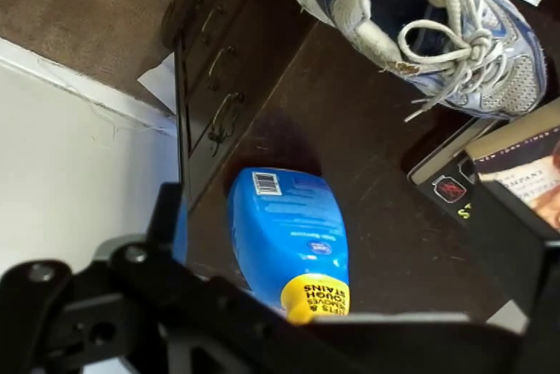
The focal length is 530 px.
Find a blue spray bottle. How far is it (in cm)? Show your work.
Pixel: (290, 232)
Edges: (234, 251), (346, 234)
Size in pixels = √((346 − 234)² + (251 − 234)²) = 113 px
Physical size ≈ 10.9 cm
Depth = focal length × physical size / size in pixels = 530 × 10.9 / 113 = 51.1 cm
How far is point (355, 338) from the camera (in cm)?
9.2
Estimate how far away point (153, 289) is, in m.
0.103
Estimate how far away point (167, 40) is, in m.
1.283
